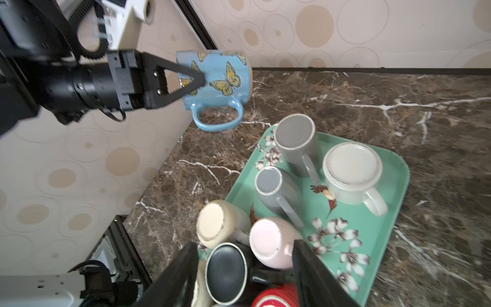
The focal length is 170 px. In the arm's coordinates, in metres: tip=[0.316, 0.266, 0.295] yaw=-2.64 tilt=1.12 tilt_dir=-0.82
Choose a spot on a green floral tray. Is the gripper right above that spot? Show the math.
Green floral tray: pixel (392, 186)
Where the gripper would land: (317, 270)
Offset right in the image ≈ 0.154 m
Offset up in the image ≈ 0.116 m
Image right, in the arm's axes = (cos(yaw), sin(yaw)) = (cos(-2.64), sin(-2.64)) = (-0.877, -0.481)
Image up, in the arm's axes = (-sin(yaw), cos(yaw)) = (0.481, -0.877)
Move = offset right * image right + offset up * image up = 0.154 * (-0.877, -0.481) + 0.116 * (0.481, -0.877) = (-0.079, -0.176) m
Goal = tip + move = (0.316, 0.266) + (-0.079, -0.176) = (0.237, 0.090) m
Length of the move = sqrt((-0.079)^2 + (-0.176)^2) = 0.193 m
Lined up (within 0.02 m)? 0.193 >= 0.02, so no
